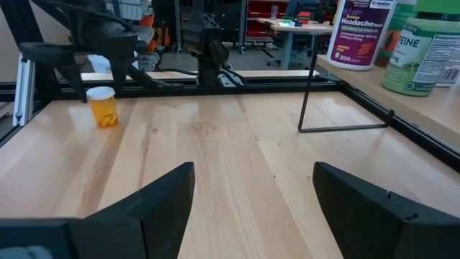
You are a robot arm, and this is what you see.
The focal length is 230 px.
(1) End effector frame, image vertical: up or down toward the bottle seen at (364,14)?
Solution: Up
